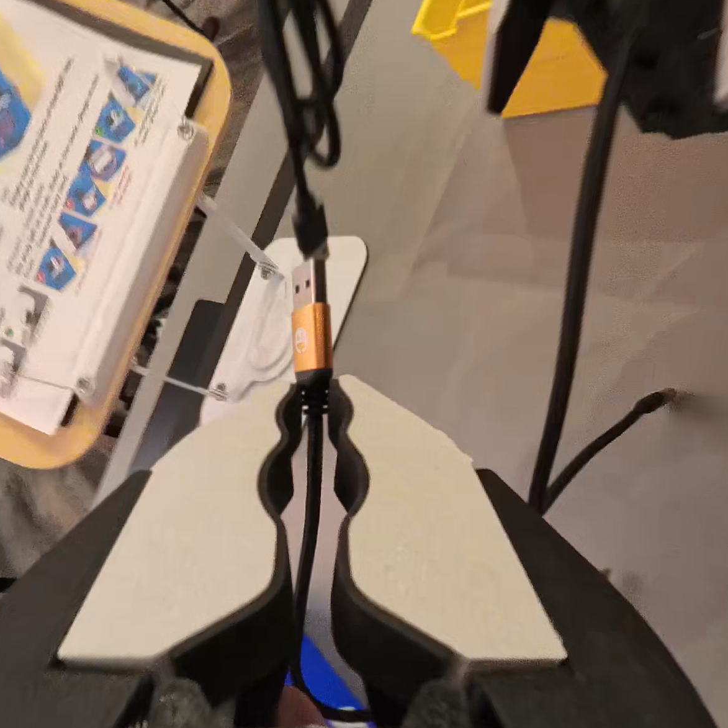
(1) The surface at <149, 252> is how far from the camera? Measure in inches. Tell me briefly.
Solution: The camera depth at the surface at <149, 252> is 13.7 inches.
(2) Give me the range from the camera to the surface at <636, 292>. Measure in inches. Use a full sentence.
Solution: The camera's distance to the surface at <636, 292> comes out to 12.2 inches.
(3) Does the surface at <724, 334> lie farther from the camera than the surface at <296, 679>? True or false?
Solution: True.
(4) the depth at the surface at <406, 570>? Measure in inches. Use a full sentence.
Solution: The camera is separated from the surface at <406, 570> by 2.8 inches.
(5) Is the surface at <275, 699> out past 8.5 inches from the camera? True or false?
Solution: False.
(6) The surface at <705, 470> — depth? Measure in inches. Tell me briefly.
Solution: The camera depth at the surface at <705, 470> is 10.1 inches.
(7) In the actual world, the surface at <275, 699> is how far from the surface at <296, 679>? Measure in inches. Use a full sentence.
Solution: Going straight from the surface at <275, 699> to the surface at <296, 679> covers 0.5 inches.
